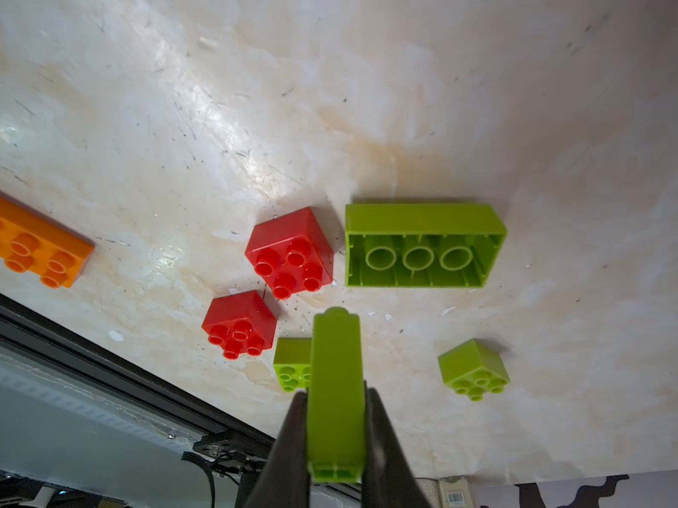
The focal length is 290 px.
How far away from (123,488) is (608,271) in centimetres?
73.6

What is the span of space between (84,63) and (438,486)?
22.10 inches

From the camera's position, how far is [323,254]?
13.6 cm

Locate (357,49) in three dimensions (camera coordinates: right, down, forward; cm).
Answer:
(0.6, -6.5, 9.5)

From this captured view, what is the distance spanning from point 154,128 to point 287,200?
59 mm

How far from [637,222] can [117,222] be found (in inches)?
10.08

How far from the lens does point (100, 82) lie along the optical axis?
102mm

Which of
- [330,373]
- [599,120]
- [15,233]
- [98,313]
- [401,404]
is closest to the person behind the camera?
[330,373]

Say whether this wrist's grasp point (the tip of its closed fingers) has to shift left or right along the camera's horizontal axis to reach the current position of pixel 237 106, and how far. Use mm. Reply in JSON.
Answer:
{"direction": "left", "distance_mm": 37}

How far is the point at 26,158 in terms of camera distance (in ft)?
0.40

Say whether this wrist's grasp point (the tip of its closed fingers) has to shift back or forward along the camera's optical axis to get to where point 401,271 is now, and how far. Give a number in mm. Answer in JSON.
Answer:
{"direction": "forward", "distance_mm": 37}

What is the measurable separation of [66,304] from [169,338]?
0.07 meters

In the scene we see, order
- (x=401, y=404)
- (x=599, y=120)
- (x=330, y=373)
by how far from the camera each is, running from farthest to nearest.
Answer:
(x=401, y=404), (x=599, y=120), (x=330, y=373)

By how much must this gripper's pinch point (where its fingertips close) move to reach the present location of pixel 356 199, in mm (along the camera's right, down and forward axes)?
(10, -72, 35)

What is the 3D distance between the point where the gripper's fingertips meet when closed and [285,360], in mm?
105

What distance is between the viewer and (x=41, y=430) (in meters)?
0.33

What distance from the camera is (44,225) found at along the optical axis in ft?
0.46

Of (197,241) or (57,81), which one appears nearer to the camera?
(57,81)

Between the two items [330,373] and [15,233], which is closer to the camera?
[330,373]

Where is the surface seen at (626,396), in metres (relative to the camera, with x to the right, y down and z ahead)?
(0.244, 0.113, 0.253)

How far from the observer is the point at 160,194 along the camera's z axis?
0.13m

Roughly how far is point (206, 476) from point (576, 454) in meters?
0.43

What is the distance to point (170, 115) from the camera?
0.11m

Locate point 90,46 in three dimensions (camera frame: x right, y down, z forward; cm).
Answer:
(-8.6, -6.7, 9.4)

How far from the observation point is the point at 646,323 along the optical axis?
0.19 metres

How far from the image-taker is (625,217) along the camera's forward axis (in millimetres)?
137

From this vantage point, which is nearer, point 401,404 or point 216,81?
point 216,81
